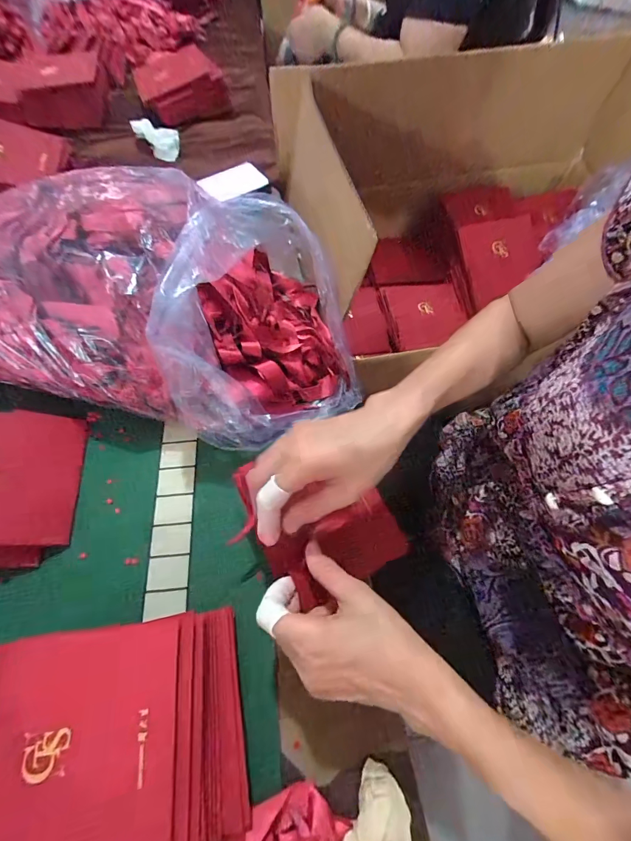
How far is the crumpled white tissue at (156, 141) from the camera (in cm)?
67.5
